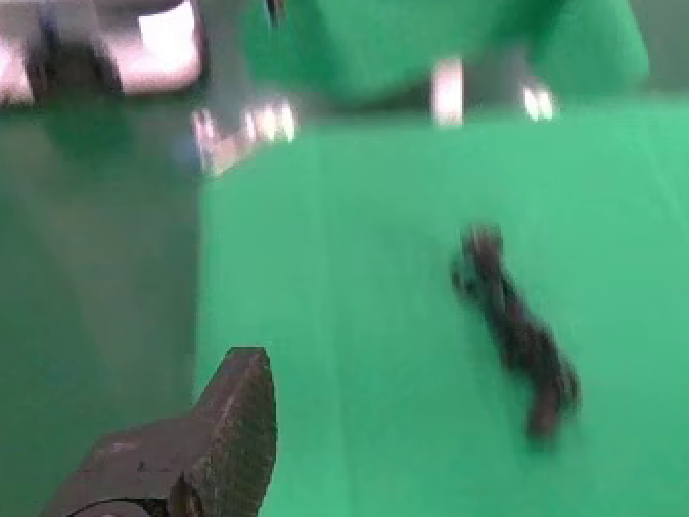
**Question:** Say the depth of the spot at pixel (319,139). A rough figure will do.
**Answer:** 33 in.

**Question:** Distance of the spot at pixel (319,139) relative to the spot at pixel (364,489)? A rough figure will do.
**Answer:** 15 in.

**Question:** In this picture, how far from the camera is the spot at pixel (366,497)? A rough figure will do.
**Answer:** 21 in.

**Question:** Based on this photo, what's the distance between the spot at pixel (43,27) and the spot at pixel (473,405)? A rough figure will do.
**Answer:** 56 in.

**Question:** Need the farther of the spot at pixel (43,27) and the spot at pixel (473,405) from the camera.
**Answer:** The spot at pixel (43,27).

